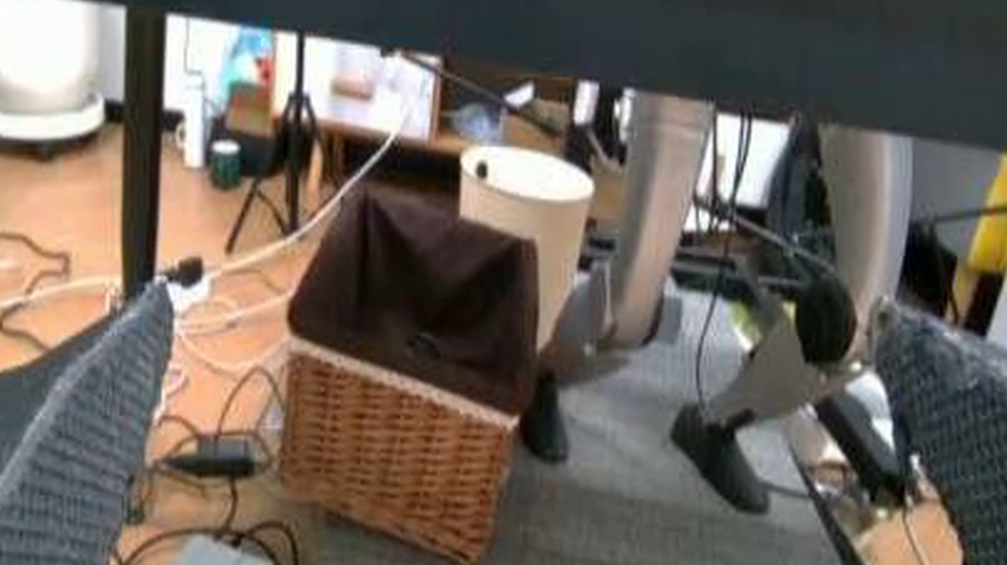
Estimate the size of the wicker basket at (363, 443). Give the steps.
Physical size ≈ 28.5 cm
Opposite edges: (288, 416), (498, 493)
Size in pixels = √((498 - 288)² + (493 - 416)²) = 224 px
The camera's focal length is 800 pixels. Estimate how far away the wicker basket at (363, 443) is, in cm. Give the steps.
Distance from the camera = focal length × physical size / size in pixels = 800 × 28.5 / 224 = 101.8 cm
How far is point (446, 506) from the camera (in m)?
1.05
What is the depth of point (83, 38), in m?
2.34
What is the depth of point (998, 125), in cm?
24.7
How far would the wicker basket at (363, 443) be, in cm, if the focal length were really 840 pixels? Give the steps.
Distance from the camera = focal length × physical size / size in pixels = 840 × 28.5 / 224 = 106.9 cm
